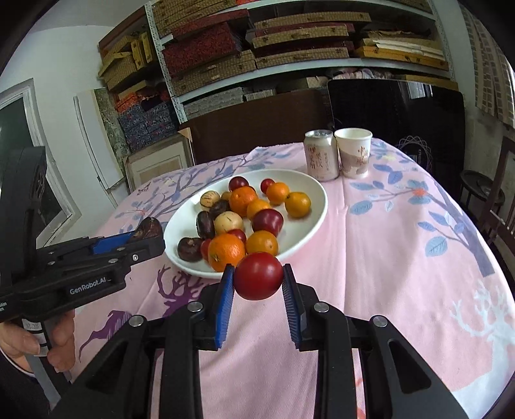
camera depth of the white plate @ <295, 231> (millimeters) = 263
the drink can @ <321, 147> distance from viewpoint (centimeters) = 32.4
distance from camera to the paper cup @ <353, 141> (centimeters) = 29.3
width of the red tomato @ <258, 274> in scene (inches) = 1.1
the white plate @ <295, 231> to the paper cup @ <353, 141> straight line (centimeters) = 18.8
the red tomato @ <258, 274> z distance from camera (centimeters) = 10.8
